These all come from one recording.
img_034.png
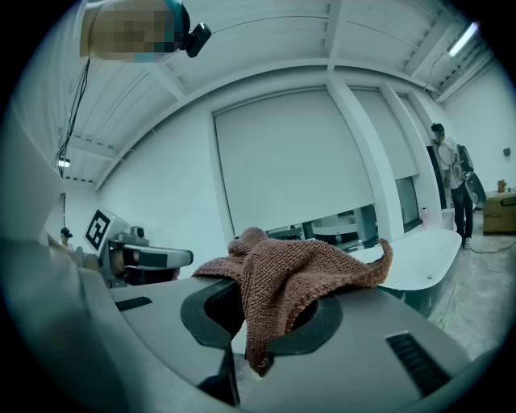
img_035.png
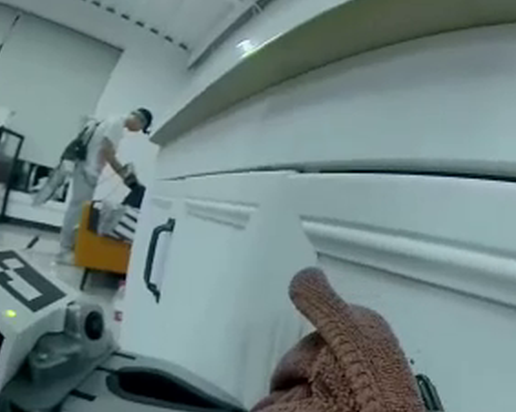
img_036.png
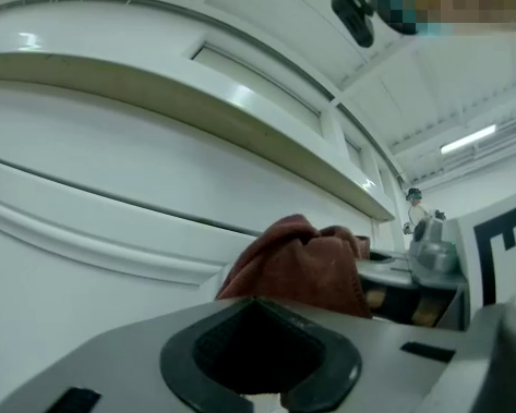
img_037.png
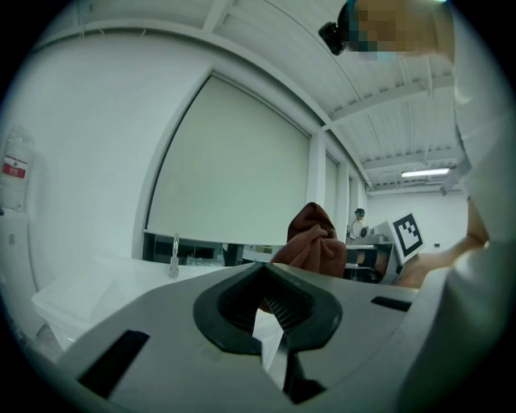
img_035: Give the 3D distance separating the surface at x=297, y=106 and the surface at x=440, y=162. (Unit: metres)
0.15
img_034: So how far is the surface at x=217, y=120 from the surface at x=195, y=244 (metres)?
1.55
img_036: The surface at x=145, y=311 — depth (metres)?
0.09
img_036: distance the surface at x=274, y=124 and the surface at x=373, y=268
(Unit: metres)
0.15
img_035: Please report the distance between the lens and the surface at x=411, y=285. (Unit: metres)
0.11
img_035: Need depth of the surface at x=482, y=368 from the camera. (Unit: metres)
0.07
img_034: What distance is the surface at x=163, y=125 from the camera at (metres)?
1.32
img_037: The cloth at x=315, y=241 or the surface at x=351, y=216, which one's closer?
cloth at x=315, y=241
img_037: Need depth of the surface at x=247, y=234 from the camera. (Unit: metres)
1.05
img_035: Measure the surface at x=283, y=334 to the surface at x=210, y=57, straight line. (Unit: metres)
3.90
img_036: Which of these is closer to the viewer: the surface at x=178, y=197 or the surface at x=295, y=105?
surface at x=178, y=197
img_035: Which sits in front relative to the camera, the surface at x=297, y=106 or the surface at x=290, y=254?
surface at x=290, y=254
